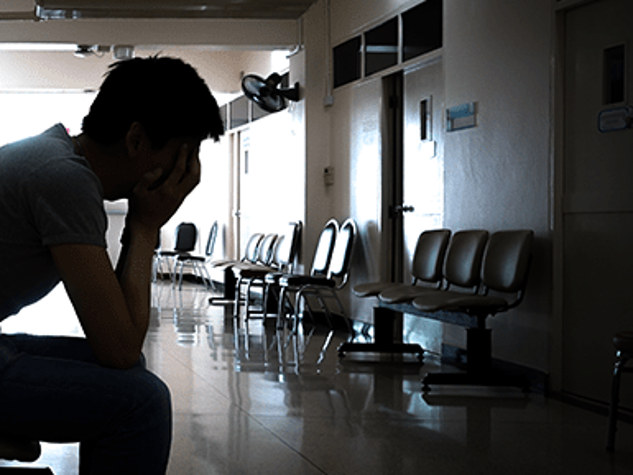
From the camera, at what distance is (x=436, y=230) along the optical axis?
633cm

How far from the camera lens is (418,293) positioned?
581 cm

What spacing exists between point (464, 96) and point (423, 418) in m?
2.48

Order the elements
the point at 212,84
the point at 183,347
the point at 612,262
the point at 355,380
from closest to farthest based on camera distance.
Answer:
the point at 612,262 → the point at 355,380 → the point at 183,347 → the point at 212,84

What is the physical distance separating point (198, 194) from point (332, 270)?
854 centimetres

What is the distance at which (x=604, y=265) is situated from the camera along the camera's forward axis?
481 centimetres

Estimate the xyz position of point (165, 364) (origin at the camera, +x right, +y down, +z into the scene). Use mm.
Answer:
(-900, 752, 6115)

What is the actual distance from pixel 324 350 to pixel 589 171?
2.55 meters

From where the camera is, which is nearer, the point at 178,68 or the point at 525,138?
the point at 178,68

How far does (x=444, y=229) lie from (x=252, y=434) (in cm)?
272

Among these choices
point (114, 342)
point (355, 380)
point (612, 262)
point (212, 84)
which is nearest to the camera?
point (114, 342)

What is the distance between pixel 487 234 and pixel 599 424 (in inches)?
59.4

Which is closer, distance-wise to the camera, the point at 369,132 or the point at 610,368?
the point at 610,368

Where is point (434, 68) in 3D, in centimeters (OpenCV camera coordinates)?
(80, -114, 686)

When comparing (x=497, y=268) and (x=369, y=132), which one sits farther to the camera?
(x=369, y=132)

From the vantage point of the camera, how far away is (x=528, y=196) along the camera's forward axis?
5473 mm

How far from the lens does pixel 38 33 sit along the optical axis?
9654mm

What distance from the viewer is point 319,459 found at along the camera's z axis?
355 cm

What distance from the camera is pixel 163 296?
42.1ft

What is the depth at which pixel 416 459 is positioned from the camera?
3.60 m

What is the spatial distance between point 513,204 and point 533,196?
0.22 m

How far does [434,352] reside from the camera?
22.0 feet

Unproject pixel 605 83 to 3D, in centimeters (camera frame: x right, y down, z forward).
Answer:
(136, -73, 480)
